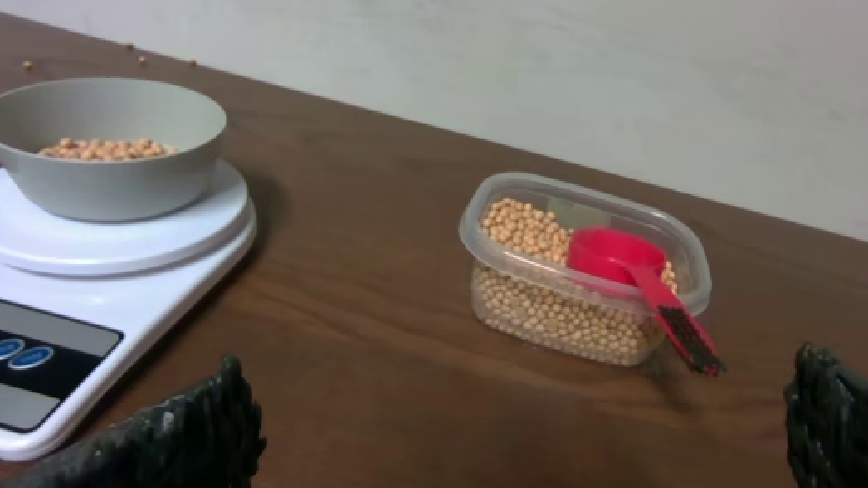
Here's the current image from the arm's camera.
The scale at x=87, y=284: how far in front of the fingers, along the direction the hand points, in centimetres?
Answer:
17
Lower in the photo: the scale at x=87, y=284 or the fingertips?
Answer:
the fingertips
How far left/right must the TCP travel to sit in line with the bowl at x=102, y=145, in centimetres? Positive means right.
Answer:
-26
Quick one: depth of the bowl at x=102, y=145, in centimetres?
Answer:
34
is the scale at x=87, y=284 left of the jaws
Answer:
yes
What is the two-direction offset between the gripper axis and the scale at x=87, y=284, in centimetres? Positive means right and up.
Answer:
[-23, -8]
